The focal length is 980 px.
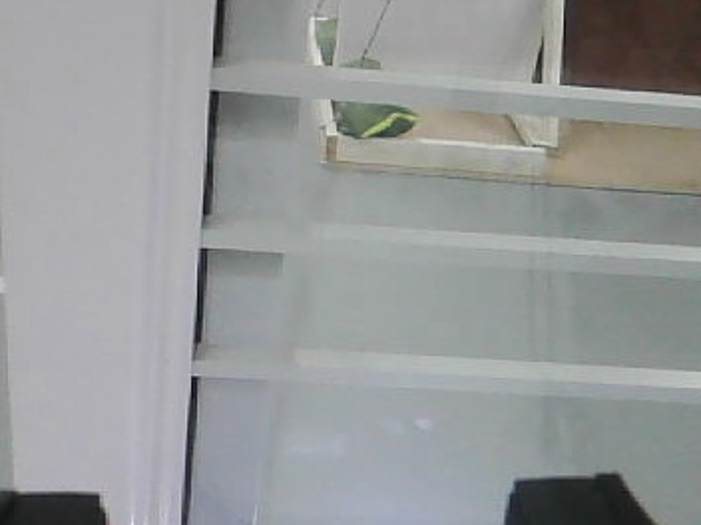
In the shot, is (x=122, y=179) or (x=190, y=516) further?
(x=190, y=516)

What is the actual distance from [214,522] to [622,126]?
264 mm

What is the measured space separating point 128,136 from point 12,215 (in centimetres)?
5.9

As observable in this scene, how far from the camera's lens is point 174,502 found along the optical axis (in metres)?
0.459

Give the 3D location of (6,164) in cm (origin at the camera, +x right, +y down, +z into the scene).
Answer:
(-13.0, -3.7, 37.2)

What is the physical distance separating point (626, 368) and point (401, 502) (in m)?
0.131

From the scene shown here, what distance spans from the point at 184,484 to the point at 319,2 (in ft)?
0.771

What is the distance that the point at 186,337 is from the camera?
0.413 meters

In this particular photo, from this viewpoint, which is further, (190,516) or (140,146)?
(190,516)

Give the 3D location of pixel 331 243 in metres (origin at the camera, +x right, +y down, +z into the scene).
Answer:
(-0.008, -0.008, 0.411)

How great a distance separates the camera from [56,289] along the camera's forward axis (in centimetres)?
40.0

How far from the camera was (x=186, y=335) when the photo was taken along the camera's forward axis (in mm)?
413

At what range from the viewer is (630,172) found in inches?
15.87

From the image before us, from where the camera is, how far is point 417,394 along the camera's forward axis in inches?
18.12

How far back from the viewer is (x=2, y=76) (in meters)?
0.353

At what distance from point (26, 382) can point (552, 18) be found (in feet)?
0.860

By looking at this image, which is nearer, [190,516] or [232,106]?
[232,106]

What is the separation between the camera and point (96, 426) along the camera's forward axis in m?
0.433

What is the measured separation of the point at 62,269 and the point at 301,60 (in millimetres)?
128

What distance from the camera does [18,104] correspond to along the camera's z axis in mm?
358

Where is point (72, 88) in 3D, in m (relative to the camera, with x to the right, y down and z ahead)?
(-0.101, -0.063, 0.356)
